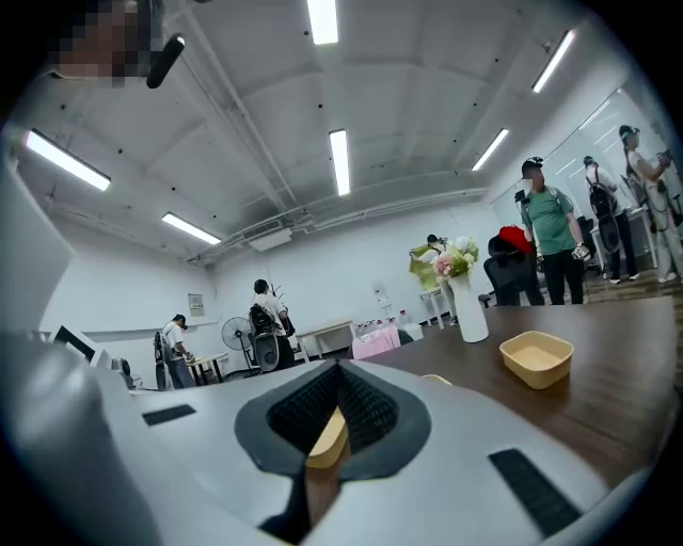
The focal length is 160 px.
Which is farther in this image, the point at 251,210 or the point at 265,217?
the point at 265,217

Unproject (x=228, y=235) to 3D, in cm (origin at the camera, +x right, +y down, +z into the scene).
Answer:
(-252.8, -100.5, 315.6)

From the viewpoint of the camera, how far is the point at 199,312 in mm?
2929

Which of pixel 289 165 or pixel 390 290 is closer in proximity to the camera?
pixel 289 165

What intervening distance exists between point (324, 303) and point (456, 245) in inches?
121.47

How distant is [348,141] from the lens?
2278mm

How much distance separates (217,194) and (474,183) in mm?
6064

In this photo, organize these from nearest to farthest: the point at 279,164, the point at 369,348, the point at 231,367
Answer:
the point at 369,348 → the point at 279,164 → the point at 231,367

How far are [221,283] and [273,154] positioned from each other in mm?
3319

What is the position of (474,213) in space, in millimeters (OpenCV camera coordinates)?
(3574, -1761, 3414)

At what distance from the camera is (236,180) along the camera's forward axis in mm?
2135

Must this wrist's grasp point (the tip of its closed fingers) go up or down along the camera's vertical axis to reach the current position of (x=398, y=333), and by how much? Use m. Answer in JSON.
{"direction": "down", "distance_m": 0.271}

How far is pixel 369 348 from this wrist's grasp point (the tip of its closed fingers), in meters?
0.901

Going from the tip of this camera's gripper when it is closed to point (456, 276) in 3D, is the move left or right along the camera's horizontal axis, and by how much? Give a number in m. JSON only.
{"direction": "right", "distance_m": 0.382}

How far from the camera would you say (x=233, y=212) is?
9.014 feet

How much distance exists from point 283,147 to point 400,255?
3.025 m

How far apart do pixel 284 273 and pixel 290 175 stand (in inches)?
81.62

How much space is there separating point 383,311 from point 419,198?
254.4 centimetres

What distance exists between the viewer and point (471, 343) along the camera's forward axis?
1.397 ft

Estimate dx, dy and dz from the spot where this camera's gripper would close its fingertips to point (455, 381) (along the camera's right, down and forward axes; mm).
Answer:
(279, 189, 191)

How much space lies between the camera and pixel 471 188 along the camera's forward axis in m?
3.318

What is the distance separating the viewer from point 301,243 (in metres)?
3.681

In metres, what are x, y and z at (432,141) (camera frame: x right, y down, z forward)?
(1.960, -2.951, 2.532)

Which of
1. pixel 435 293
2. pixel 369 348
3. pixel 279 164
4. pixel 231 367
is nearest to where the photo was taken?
pixel 369 348

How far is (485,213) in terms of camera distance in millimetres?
3384

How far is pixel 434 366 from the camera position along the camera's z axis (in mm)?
404

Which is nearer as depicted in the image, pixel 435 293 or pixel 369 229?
pixel 435 293
